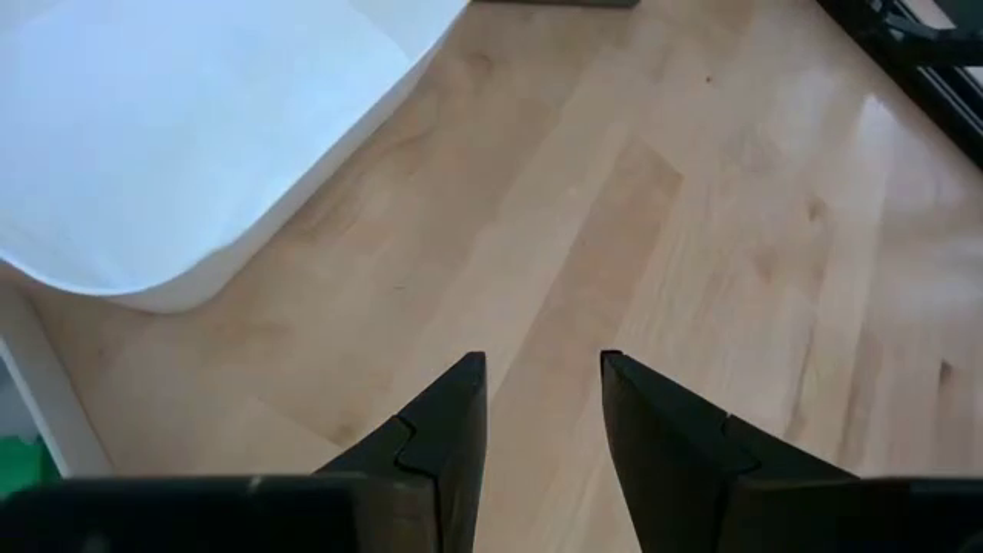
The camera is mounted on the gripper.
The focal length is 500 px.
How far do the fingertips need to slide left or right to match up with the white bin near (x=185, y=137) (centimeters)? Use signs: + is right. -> -14.4
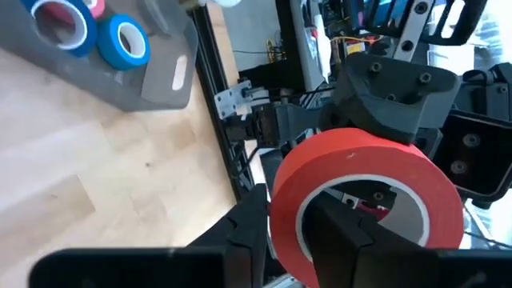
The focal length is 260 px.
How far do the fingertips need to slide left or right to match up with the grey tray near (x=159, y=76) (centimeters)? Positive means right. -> -14.8
